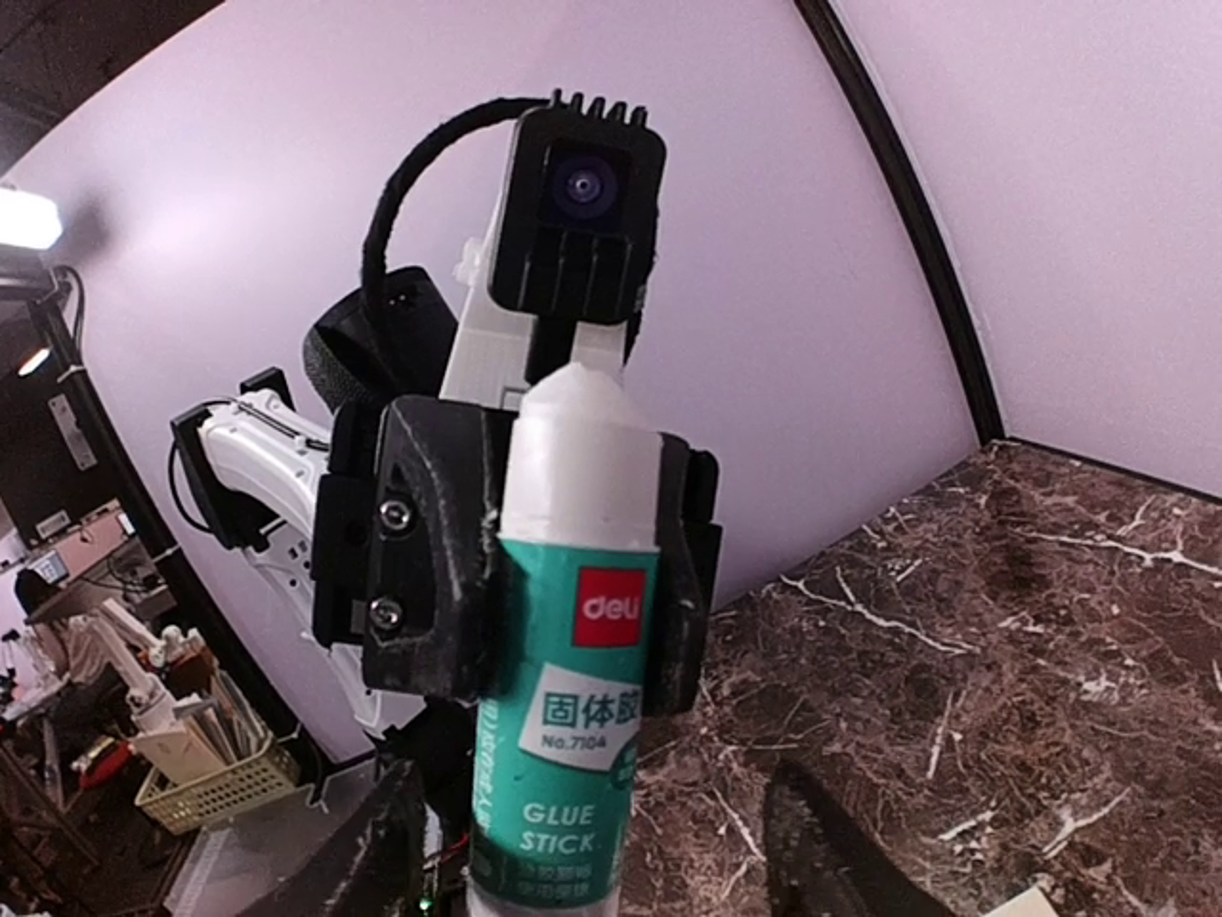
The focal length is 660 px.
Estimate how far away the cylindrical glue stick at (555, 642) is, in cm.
8.2
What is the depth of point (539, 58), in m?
0.638
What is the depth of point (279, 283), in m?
0.647
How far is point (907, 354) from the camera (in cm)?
76.4
